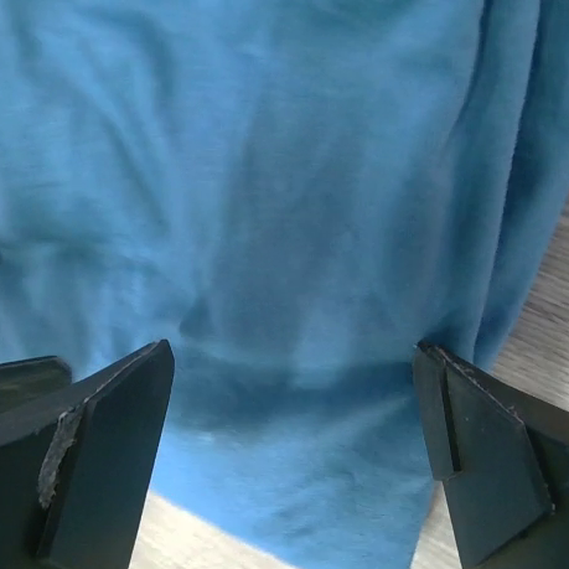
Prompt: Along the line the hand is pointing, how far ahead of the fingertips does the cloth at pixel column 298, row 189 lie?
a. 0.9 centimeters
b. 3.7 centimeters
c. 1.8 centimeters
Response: b

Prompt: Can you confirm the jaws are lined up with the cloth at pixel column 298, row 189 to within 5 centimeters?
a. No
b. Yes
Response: b

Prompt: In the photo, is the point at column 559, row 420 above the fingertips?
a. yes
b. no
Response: b

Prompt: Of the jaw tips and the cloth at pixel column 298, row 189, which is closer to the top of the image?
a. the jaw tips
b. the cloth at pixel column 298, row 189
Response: b

